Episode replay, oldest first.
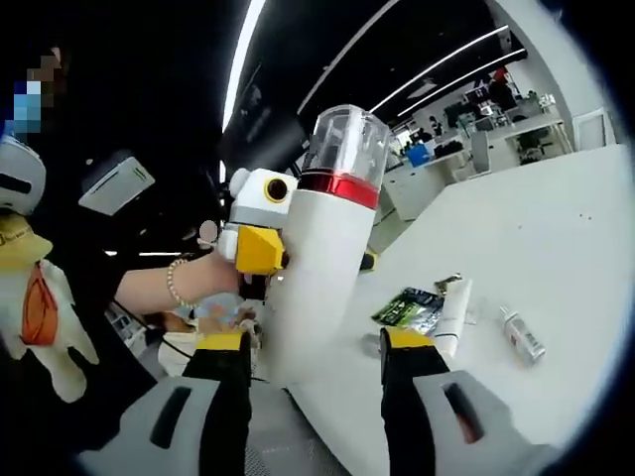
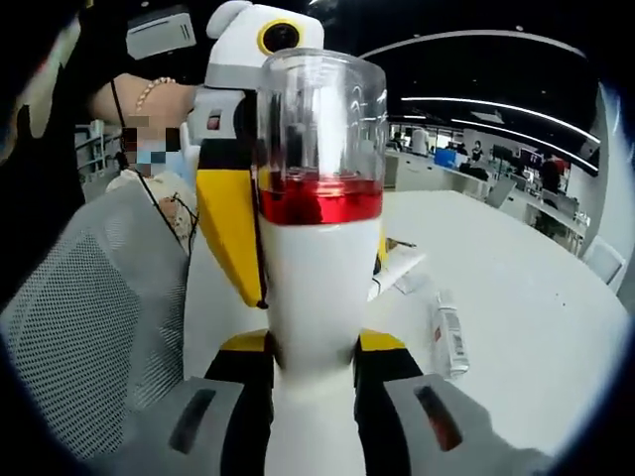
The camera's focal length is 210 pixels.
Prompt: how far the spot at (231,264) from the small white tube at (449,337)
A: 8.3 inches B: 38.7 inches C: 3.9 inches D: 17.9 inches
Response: A

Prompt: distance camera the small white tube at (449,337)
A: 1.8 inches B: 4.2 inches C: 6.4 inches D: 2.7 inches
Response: C

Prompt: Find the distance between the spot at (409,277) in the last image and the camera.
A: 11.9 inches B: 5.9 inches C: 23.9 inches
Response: A

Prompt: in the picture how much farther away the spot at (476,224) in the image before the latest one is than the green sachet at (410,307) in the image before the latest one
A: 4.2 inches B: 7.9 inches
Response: A

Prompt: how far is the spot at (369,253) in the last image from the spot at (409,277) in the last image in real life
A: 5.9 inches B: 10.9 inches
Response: B

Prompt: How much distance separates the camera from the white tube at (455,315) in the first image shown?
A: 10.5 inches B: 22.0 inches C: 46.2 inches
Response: A

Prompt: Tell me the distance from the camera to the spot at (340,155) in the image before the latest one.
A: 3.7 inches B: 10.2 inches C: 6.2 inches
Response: A

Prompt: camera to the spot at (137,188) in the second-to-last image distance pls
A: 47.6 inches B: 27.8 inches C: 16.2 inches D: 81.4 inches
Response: D

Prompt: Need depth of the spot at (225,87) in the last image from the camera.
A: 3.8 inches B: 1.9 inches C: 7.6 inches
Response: A

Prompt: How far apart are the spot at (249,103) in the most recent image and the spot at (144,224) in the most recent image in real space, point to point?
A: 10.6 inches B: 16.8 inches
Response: A

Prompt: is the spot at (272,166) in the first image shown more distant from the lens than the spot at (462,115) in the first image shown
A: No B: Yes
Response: A

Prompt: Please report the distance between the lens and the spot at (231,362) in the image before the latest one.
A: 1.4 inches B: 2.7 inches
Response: B

